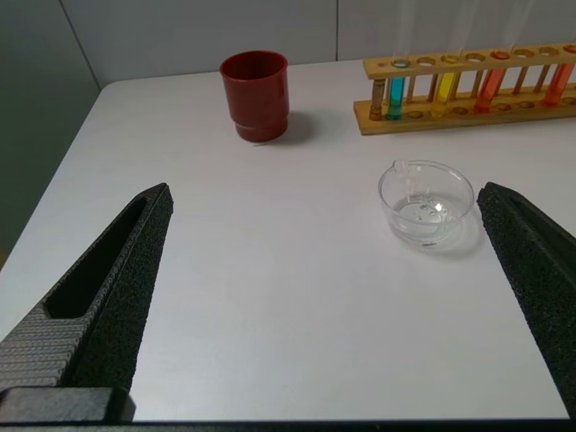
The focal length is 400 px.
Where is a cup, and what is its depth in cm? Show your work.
Location: (256, 94)
Edges: (253, 50), (256, 142)
Span in the image = √((256 - 253)² + (142 - 50)²) = 92 px
True span ≈ 11.6 cm
Depth = focal length × true span / span in the image = 400 × 11.6 / 92 = 50.4 cm
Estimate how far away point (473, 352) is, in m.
0.31
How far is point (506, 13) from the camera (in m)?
0.63
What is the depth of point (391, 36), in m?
0.65
